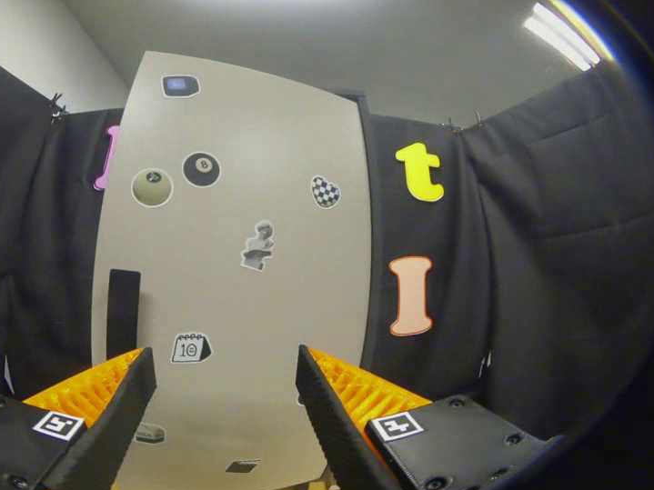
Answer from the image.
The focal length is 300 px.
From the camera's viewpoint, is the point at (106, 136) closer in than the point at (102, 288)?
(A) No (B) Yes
(A)
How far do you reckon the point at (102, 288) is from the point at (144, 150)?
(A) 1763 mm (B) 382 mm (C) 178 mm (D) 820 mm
(C)
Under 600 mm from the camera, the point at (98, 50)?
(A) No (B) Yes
(A)
